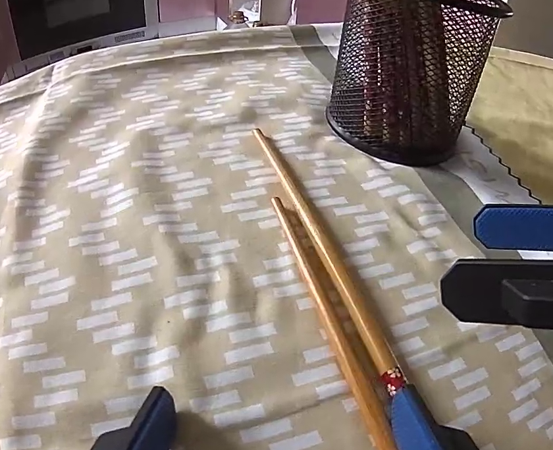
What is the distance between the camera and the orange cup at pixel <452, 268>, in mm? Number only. not visible
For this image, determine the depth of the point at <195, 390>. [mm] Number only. 122
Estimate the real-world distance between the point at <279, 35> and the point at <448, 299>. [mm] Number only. 276
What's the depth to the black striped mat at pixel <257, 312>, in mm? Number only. not in view
